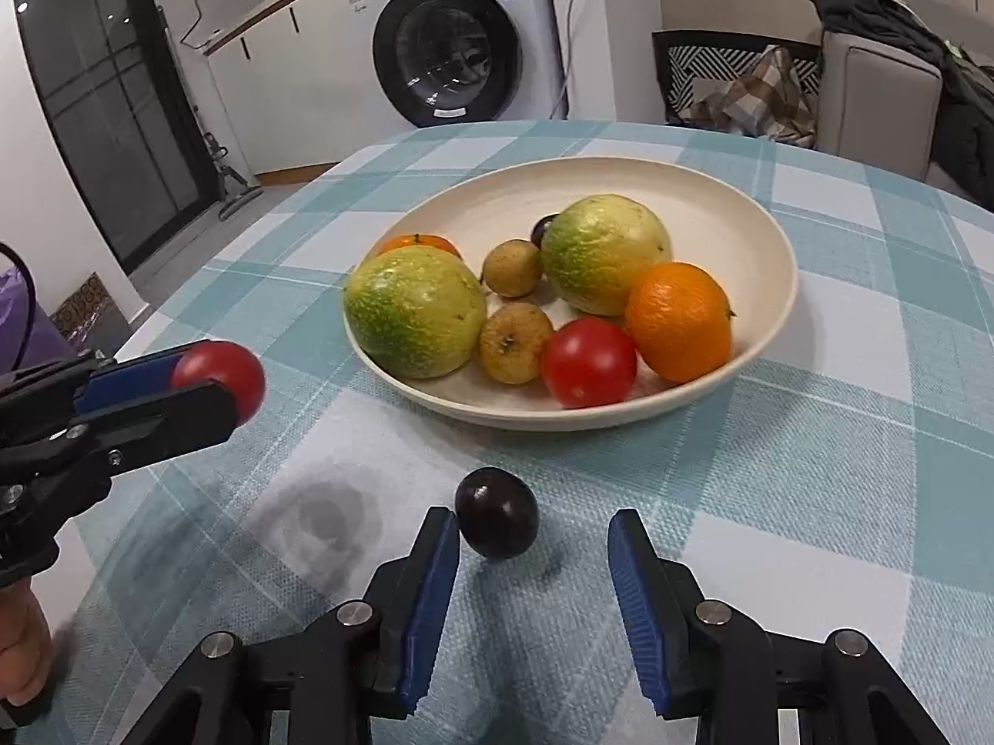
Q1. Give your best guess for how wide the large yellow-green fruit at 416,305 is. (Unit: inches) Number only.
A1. 1.8

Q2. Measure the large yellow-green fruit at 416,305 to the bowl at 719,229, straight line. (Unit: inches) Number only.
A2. 5.8

